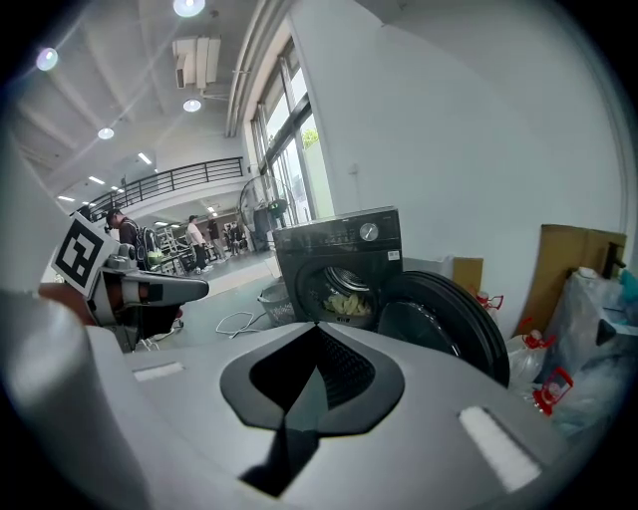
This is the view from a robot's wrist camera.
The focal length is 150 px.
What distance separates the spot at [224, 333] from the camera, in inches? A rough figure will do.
approx. 48 in
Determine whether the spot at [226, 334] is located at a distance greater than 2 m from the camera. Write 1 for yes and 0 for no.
0
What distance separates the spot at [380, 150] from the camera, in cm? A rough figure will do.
approx. 98 cm
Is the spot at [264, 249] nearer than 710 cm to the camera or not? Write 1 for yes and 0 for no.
1
